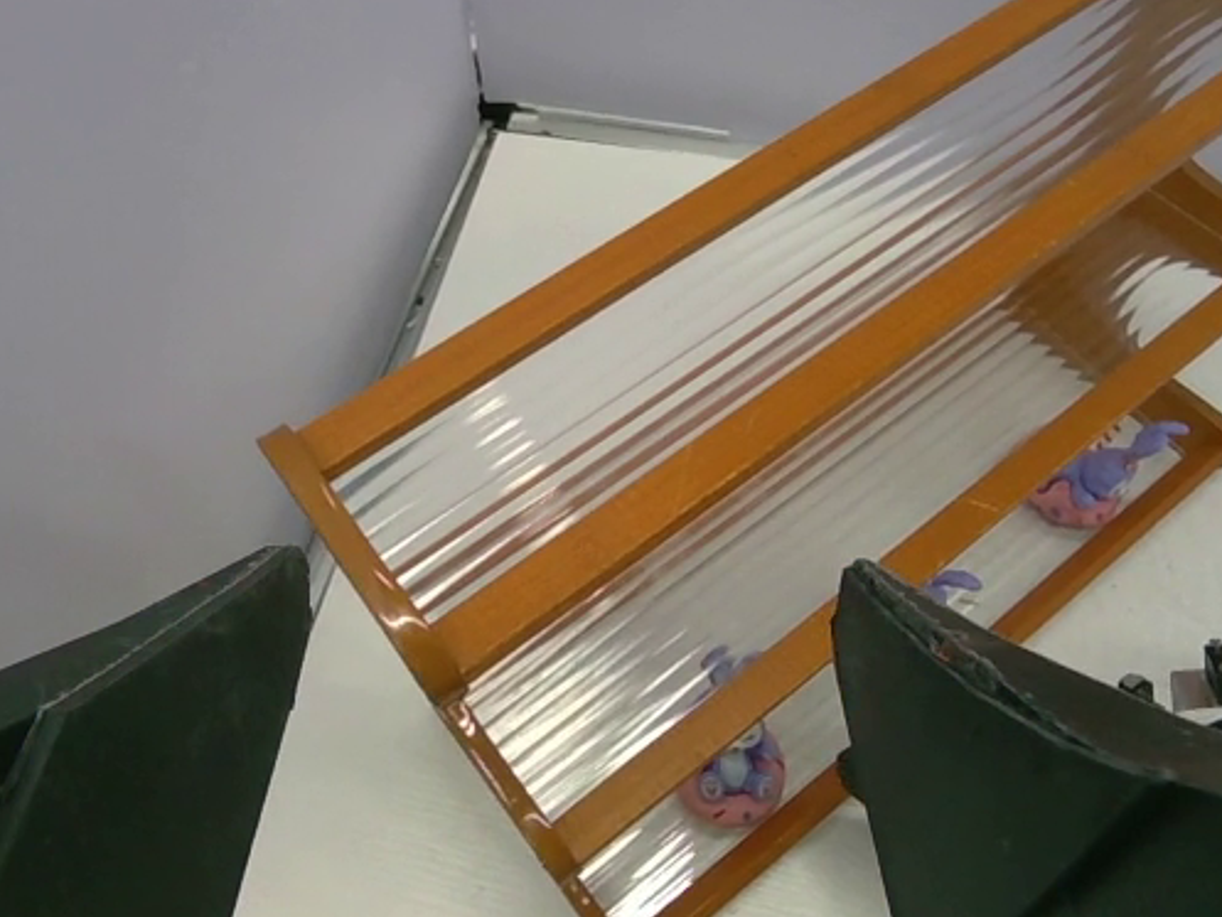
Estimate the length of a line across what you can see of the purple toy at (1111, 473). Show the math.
Physical size ≈ 9.0 cm
Edges: (1053, 521), (1173, 423)
Size in pixels = √((1173 - 1053)² + (521 - 423)²) = 155 px
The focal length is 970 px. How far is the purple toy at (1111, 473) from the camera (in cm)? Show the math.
Depth = focal length × physical size / size in pixels = 970 × 9.0 / 155 = 56.3 cm
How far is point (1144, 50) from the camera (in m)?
0.411
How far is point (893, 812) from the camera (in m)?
0.118
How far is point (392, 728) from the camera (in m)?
0.560
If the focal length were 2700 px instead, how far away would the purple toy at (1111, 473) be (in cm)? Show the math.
Depth = focal length × physical size / size in pixels = 2700 × 9.0 / 155 = 156.8 cm
